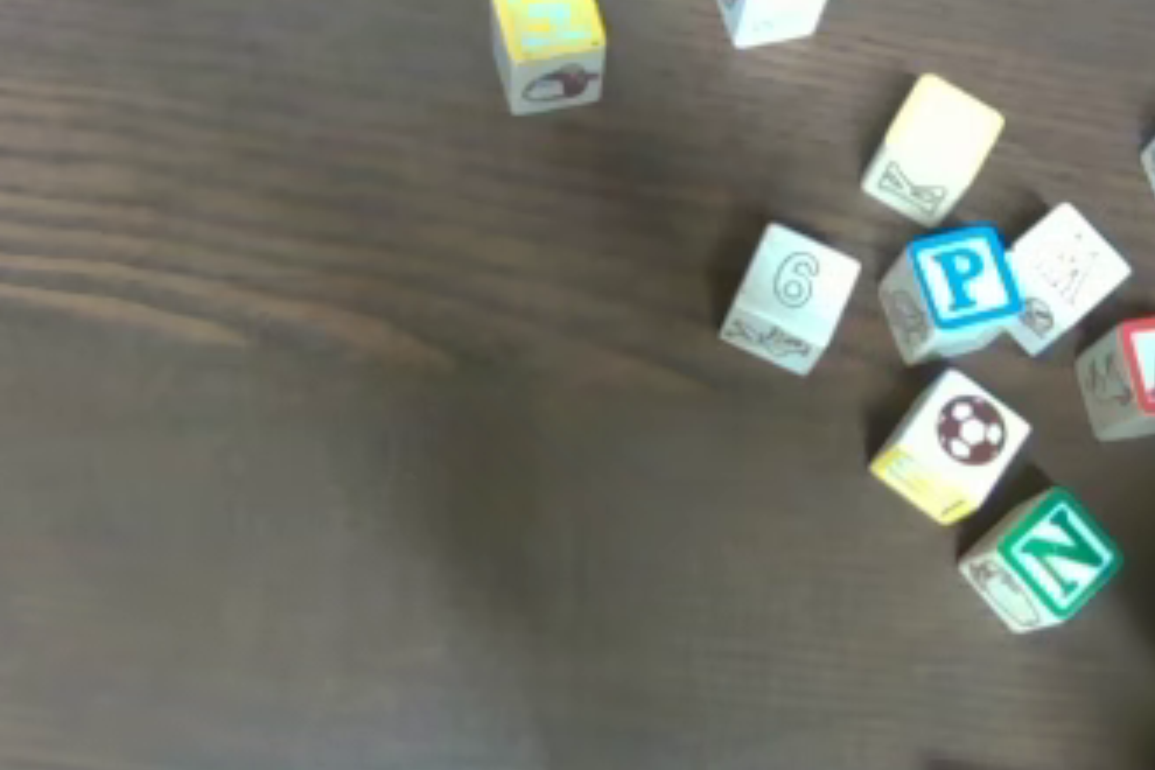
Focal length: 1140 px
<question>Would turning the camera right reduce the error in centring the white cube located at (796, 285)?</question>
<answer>yes</answer>
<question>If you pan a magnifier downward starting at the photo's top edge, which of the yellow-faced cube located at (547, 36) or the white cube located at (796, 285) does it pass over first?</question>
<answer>the yellow-faced cube</answer>
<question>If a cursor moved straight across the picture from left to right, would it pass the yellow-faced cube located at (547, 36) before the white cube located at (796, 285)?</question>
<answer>yes</answer>
